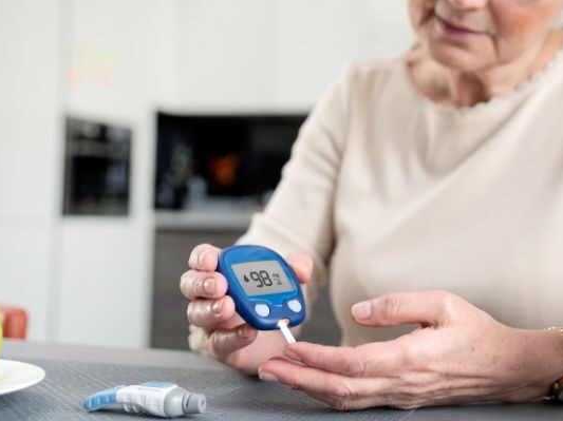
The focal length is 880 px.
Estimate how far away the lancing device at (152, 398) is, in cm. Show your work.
Edge pixels: (84, 400), (207, 400)
Physical size ≈ 9.4 cm
Apparent size = 207 − 84 = 123 px
Distance from the camera = focal length × physical size ÷ apparent size = 880 × 9.4 ÷ 123 = 67.3 cm
